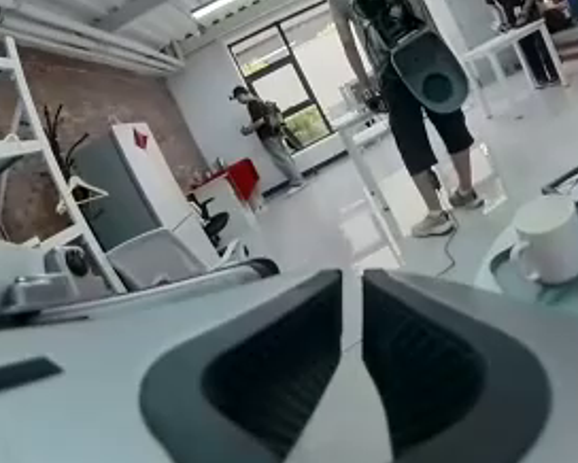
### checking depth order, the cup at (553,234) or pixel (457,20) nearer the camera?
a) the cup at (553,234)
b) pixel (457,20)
a

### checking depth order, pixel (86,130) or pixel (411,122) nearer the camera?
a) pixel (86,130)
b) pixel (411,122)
b

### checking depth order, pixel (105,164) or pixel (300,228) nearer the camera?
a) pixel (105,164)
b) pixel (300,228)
a

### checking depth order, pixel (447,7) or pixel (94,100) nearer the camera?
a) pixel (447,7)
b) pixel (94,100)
b

